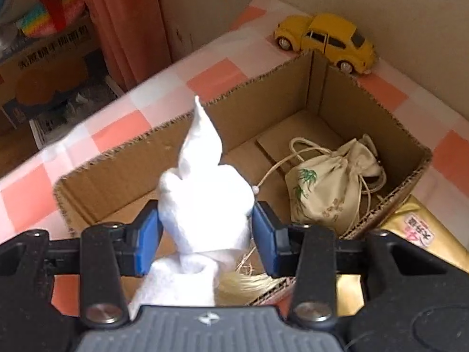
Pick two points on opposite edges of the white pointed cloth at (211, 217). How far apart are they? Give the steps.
Physical span ~ 3.7 cm
Edges: (158, 205), (250, 227)
Span in the image = sqrt((250 - 158)**2 + (227 - 205)**2) = 95 px
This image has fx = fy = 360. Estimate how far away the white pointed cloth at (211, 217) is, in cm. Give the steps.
Depth = focal length * physical span / span in the image = 360 * 3.7 / 95 = 14.0 cm
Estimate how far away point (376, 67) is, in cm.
36.0
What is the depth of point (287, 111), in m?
0.312
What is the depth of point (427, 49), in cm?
30.9
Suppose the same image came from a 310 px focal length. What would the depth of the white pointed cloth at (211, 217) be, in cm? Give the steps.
Depth = focal length * physical span / span in the image = 310 * 3.7 / 95 = 12.1 cm
